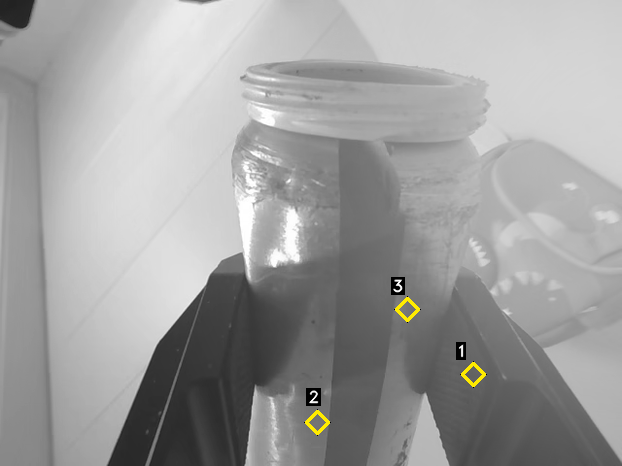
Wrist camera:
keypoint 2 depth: 3.2in
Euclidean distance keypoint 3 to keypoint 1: 0.6in
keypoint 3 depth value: 2.6in
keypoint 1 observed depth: 2.6in
